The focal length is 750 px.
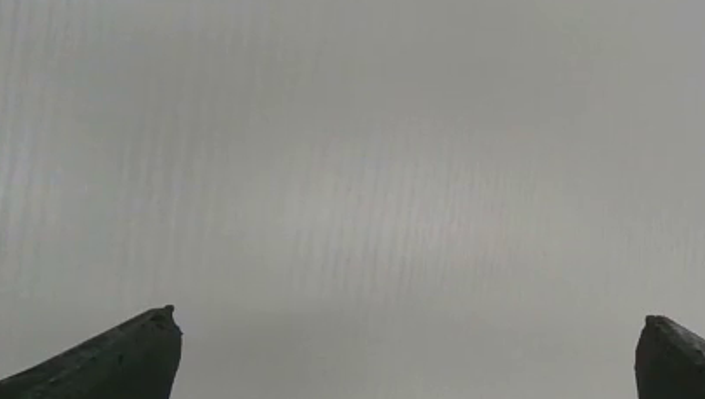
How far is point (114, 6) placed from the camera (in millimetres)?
260

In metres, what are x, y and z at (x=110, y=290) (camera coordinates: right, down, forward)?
(-0.078, 0.030, 0.256)

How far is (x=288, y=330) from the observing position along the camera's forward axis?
26.9cm

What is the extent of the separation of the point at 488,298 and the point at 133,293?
5.07 inches

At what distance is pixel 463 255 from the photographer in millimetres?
286

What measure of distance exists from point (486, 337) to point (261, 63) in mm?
133

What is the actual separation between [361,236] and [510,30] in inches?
4.04

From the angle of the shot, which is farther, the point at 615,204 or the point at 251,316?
the point at 615,204

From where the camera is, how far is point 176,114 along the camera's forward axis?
264 millimetres

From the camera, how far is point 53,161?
0.832 ft

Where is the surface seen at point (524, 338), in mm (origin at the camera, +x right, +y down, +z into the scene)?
(69, 56, 291)

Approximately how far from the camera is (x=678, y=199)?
12.27 inches

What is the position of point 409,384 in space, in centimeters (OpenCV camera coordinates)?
(2.2, 6.9, 27.9)

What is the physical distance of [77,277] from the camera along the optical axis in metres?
0.254

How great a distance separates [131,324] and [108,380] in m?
0.016

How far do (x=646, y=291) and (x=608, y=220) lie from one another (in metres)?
0.036

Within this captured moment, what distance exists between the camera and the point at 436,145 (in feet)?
0.938

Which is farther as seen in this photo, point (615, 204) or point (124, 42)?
point (615, 204)

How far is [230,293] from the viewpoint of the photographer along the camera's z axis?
265 millimetres

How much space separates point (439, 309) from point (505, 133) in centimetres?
7.4
